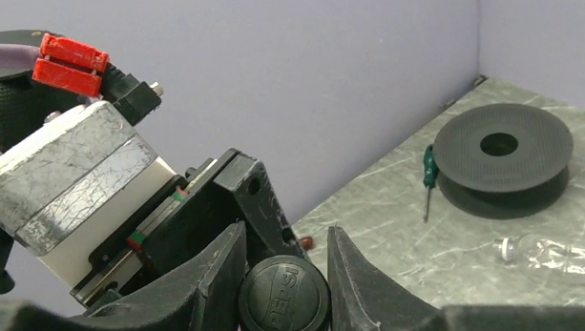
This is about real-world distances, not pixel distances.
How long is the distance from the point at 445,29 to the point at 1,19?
691 millimetres

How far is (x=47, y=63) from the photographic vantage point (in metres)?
0.164

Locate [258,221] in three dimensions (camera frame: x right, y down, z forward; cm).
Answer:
(-1.5, 2.5, 18.4)

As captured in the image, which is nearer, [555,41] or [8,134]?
[8,134]

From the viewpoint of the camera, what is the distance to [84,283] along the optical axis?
0.153 m

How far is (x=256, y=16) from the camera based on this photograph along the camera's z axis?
0.589 metres

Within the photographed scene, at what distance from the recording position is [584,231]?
560 mm

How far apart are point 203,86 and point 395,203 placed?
371 mm

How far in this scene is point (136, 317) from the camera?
68mm

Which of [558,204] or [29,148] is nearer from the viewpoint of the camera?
[29,148]

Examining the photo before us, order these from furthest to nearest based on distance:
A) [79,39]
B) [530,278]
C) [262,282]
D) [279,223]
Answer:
[530,278]
[79,39]
[279,223]
[262,282]

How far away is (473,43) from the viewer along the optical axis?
2.762 ft

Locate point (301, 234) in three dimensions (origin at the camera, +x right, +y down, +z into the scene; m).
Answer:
(0.015, 0.123, 0.736)

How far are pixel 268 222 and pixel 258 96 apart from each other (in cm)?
47.4

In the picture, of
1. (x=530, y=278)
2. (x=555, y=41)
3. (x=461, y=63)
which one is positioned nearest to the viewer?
(x=530, y=278)

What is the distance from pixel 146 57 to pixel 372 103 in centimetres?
40.6

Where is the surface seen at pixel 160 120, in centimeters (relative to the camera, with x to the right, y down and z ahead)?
(-18.2, -6.2, 58.0)

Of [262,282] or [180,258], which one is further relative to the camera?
[180,258]

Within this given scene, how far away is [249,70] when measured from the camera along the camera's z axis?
0.617 m

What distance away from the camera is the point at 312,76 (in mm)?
676

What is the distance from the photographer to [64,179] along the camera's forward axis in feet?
0.472

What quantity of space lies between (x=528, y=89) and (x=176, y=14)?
0.664 m

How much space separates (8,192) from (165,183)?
0.176 ft
